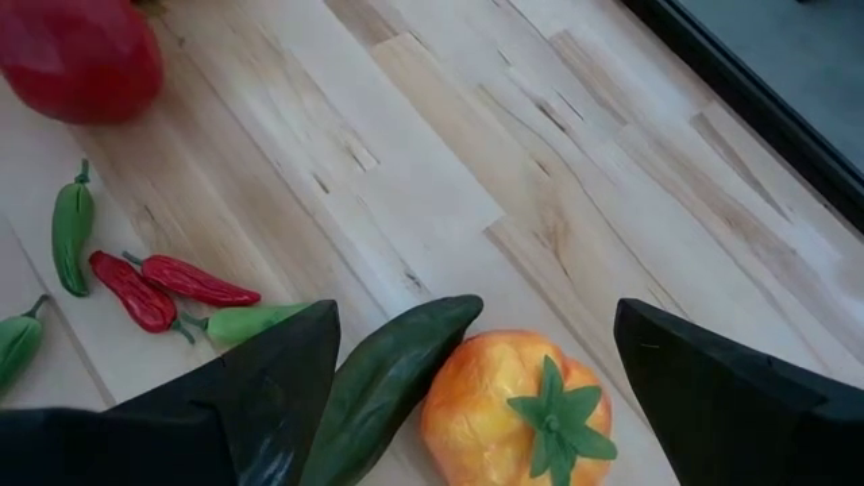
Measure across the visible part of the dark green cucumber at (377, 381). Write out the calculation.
Real size ≈ 3.9 cm
Opposite edges: (347, 360), (413, 408)
Size in pixels = √((413 - 347)² + (408 - 360)²) = 82 px
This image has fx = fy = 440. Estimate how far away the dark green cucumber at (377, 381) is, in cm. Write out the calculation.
Depth = focal length · real size / size in pixels = 440 · 3.9 / 82 = 20.9 cm
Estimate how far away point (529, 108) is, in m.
0.310
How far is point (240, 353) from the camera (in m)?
0.075
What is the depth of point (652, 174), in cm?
31.1
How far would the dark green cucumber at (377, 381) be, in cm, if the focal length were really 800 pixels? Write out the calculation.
Depth = focal length · real size / size in pixels = 800 · 3.9 / 82 = 38.0 cm
